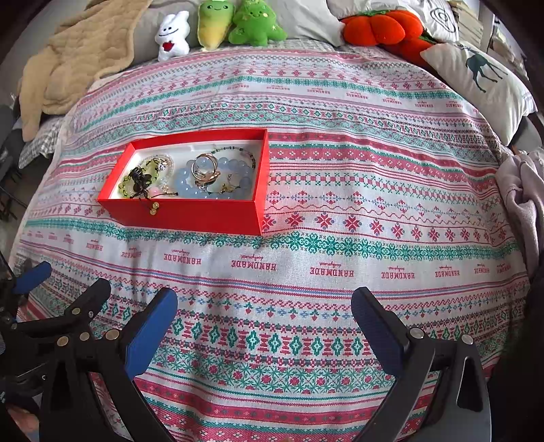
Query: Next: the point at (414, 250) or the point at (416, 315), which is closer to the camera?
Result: The point at (416, 315)
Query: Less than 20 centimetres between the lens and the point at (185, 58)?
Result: No
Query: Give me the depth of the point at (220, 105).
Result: 27.9 centimetres
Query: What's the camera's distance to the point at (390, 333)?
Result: 6.4 centimetres
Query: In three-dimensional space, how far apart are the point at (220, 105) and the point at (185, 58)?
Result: 26.6 centimetres
